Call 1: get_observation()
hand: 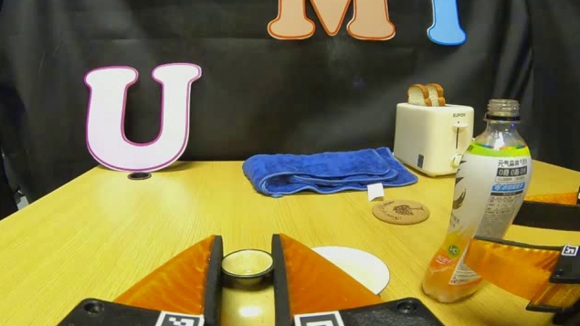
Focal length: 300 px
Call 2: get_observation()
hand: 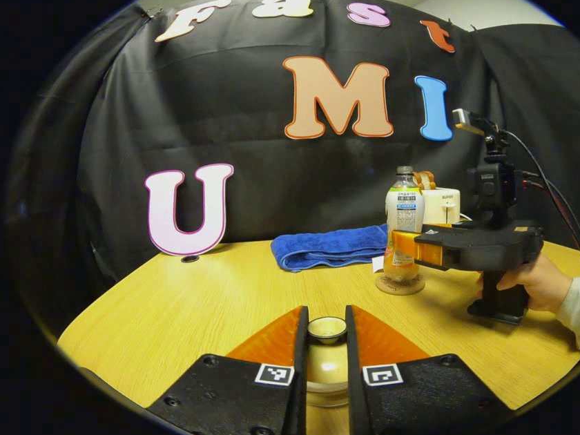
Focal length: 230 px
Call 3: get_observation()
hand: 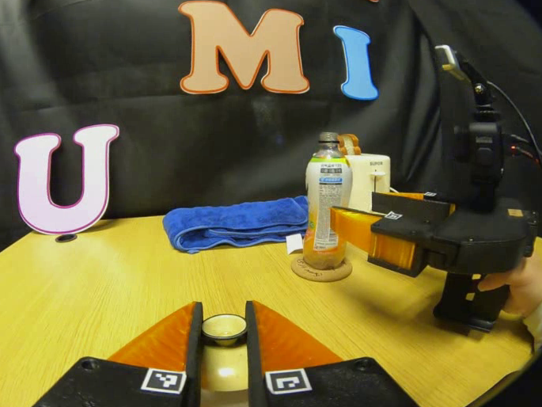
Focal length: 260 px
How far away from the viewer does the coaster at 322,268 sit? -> The camera is 13.1 inches from the coaster at 322,268.
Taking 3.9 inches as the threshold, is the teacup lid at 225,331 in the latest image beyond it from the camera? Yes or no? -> Yes.
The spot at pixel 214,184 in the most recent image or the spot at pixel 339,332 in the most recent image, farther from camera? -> It would be the spot at pixel 214,184 in the most recent image.
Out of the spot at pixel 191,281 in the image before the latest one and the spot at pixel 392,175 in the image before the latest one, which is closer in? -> Should be the spot at pixel 191,281 in the image before the latest one.
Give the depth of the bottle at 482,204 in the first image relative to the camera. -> It's 6.4 inches away.
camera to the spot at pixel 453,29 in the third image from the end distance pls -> I'd say 27.0 inches.
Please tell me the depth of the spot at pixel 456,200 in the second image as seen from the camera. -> Its depth is about 16.7 inches.
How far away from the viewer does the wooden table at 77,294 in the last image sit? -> Around 9.2 inches.
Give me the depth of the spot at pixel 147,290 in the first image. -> 3.9 inches from the camera.
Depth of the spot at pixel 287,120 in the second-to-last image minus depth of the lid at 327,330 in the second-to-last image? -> Depth difference is 18.1 inches.
